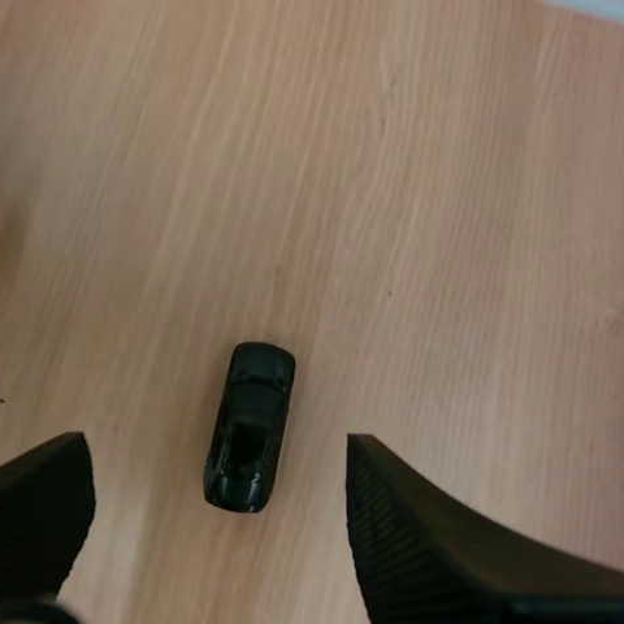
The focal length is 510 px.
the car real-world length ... 67 millimetres
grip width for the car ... 27 millimetres
